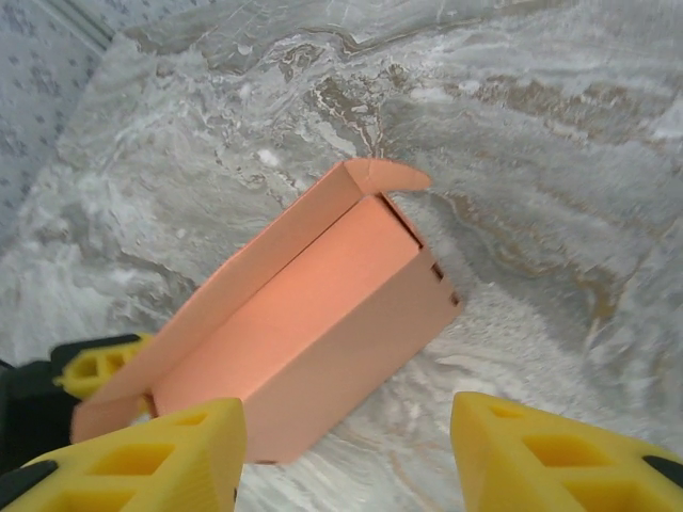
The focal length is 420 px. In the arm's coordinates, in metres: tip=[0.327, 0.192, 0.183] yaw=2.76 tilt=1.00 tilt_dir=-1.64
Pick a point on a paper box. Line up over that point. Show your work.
Paper box: at (311, 321)
Where the gripper would land: (479, 447)
Gap right in the picture ≈ -0.044 m
Gap up in the picture ≈ 0.046 m
Picture right, in the arm's axes = (cos(yaw), sin(yaw)) = (cos(2.76), sin(2.76)) = (-0.928, 0.372)
Picture up, in the arm's axes = (-sin(yaw), cos(yaw)) = (-0.372, -0.928)
Move = gap right × picture right + gap up × picture up = -0.044 × (-0.928, 0.372) + 0.046 × (-0.372, -0.928) = (0.024, -0.059) m
Target = tip + move = (0.327, 0.192) + (0.024, -0.059) = (0.351, 0.133) m
Length of the move = √(0.024² + (-0.059)²) = 0.064 m
Lined up already (within 0.02 m)? 0.064 ≥ 0.02, so no
